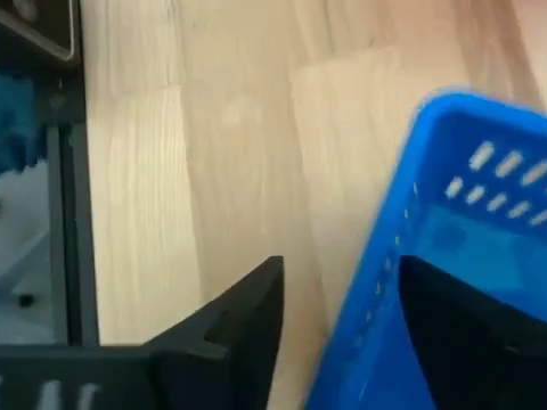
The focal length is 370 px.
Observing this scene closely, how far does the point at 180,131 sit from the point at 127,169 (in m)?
0.030

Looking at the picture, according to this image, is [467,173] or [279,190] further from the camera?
[279,190]

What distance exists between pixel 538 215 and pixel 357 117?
0.247 feet

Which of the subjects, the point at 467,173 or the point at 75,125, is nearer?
the point at 467,173

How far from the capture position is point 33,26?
0.154 m

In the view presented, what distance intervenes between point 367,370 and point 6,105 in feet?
0.657

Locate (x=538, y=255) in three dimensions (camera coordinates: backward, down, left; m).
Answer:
(-0.122, 0.018, -0.094)

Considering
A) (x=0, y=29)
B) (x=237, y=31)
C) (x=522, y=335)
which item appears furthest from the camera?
(x=237, y=31)

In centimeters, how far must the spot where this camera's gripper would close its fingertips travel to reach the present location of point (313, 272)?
3.7

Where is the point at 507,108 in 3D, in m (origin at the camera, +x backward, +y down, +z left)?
(-0.075, -0.021, -0.050)

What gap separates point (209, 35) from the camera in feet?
0.571

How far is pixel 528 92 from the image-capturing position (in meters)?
0.135

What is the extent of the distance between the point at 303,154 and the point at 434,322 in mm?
91

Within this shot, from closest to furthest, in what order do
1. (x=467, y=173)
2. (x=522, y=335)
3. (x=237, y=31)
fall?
(x=522, y=335), (x=467, y=173), (x=237, y=31)

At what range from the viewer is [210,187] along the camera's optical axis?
0.161 meters

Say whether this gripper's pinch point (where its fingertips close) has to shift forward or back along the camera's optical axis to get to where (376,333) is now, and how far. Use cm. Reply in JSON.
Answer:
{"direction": "forward", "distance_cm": 2.5}

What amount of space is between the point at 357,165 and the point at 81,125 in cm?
13.0

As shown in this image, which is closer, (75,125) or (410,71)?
(410,71)

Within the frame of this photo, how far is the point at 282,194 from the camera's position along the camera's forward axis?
0.500 ft

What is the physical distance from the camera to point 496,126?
0.254ft

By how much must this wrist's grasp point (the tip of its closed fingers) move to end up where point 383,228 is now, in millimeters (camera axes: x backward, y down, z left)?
(27, -14, -4)

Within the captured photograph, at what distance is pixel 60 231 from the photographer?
0.566 feet

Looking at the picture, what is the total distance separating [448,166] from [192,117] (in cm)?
11.3

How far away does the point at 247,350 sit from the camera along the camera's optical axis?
2.56 inches

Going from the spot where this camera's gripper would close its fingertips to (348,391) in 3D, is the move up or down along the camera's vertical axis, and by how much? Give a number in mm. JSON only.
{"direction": "down", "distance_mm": 48}

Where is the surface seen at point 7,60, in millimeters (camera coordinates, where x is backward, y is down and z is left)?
(-154, -57, 104)

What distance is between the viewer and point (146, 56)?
0.591ft
